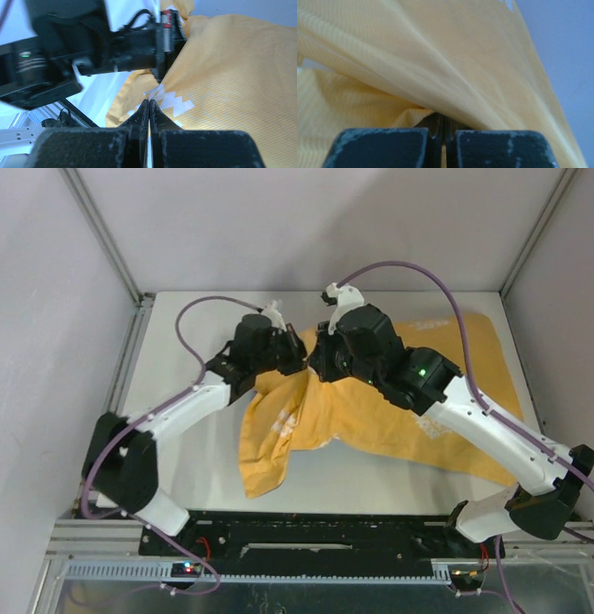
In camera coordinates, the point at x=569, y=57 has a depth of 55.1 centimetres.
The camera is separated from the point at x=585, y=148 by 61.2 centimetres.
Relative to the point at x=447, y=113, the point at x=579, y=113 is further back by 47.7 centimetres.
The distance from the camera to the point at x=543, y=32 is 57.3 centimetres.
